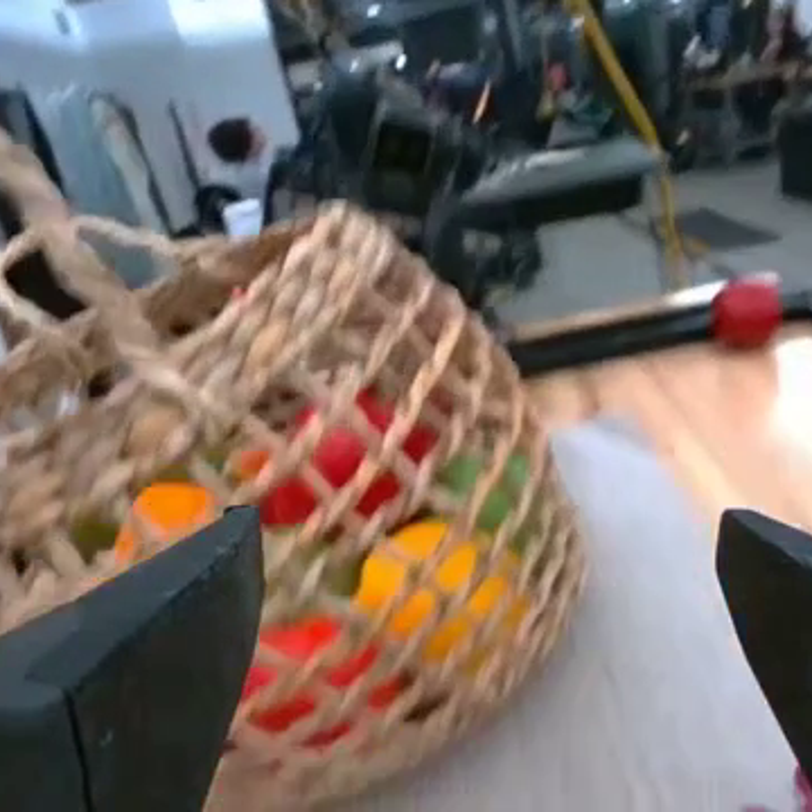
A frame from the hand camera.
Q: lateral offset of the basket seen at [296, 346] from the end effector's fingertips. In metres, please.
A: left: 0.058m
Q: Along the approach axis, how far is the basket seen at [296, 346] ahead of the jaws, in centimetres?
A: 14.6cm
